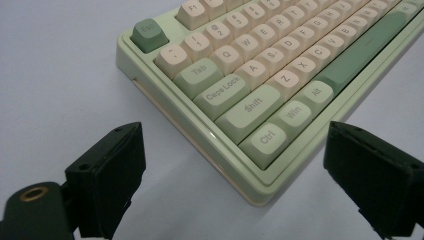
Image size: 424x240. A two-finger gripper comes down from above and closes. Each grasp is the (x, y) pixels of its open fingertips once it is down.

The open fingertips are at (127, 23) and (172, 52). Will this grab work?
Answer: No

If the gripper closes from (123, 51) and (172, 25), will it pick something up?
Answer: Yes

